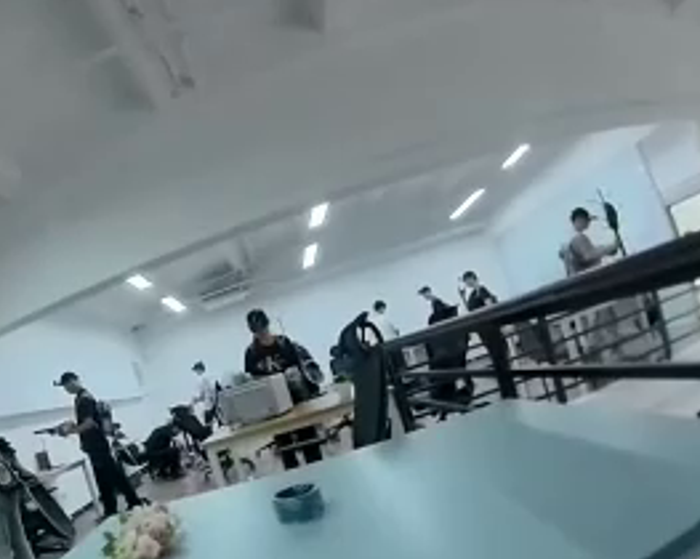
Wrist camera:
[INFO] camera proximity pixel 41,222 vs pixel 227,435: Pixel 227,435.
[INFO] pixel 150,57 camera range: 2.56m.
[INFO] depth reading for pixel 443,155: 3.30m.
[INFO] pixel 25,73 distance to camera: 2.08m.
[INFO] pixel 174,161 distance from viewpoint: 2.98m.
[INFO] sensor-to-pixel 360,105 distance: 3.29m.
